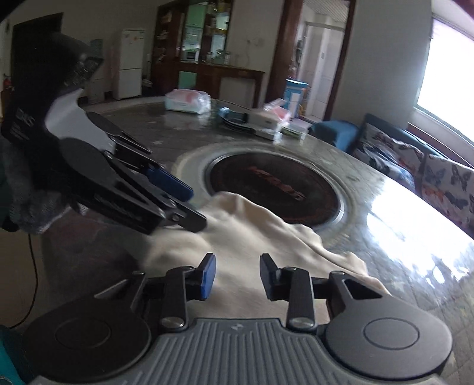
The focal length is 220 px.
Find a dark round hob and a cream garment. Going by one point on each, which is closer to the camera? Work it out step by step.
Dark round hob: at (278, 183), depth ≈ 37.0 cm
Cream garment: at (242, 230), depth ≈ 22.6 cm
Comparison: 22.6 < 37.0
Closer: cream garment
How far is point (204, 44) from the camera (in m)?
2.892
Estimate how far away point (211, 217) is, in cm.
23.5
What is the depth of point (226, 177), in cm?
35.9
